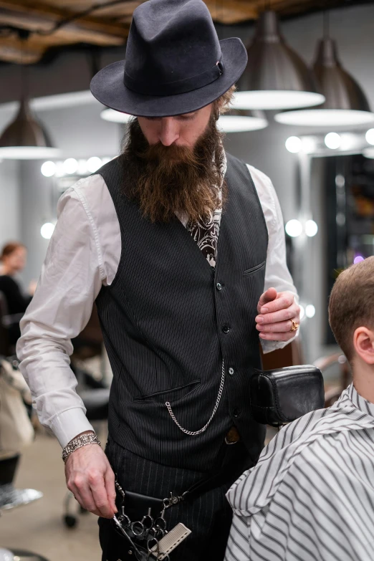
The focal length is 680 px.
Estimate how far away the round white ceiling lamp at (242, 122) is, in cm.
407.4
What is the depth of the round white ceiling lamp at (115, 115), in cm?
381.6
